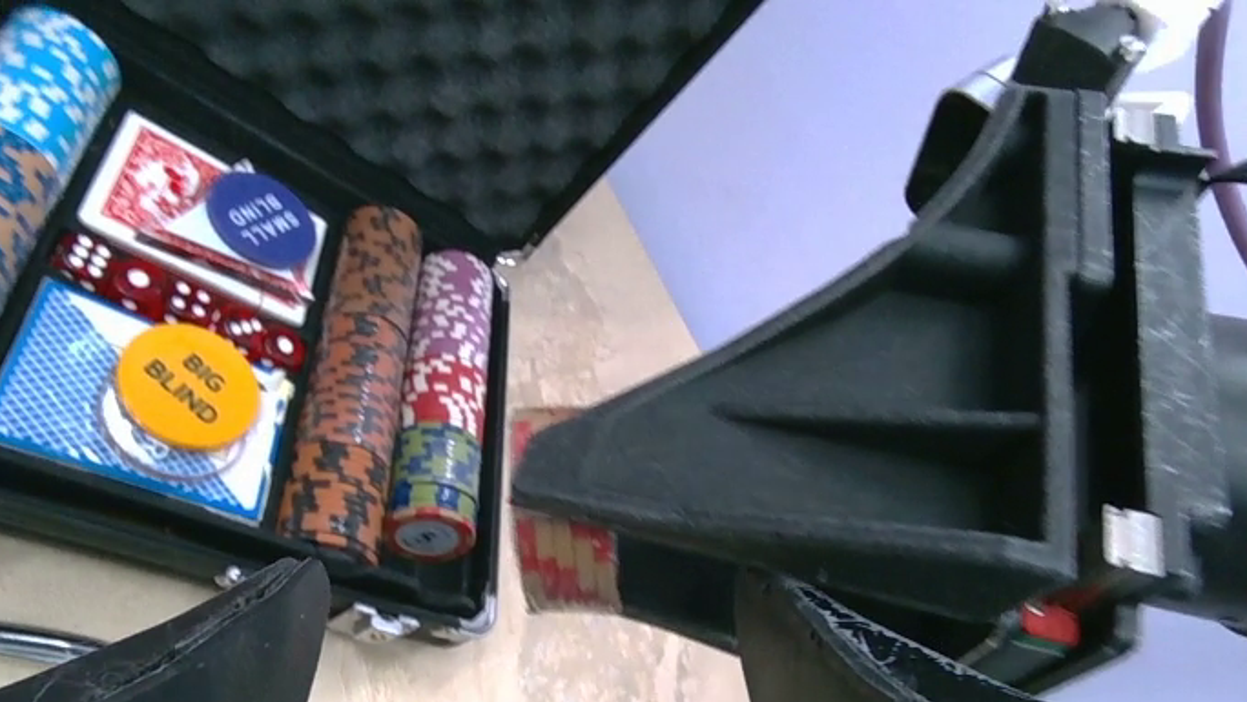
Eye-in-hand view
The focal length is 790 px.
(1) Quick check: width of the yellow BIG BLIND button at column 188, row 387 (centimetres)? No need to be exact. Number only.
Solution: 5
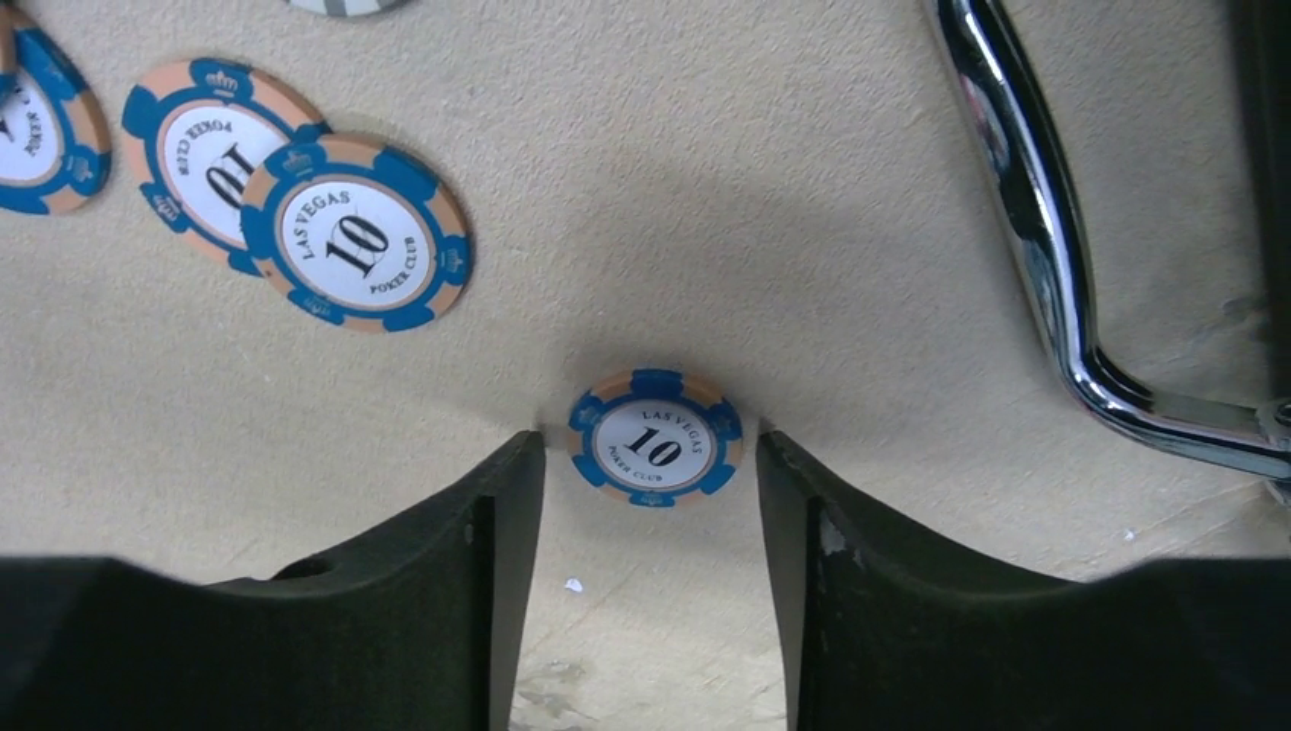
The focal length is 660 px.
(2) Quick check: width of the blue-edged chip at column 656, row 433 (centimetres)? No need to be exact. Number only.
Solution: 4
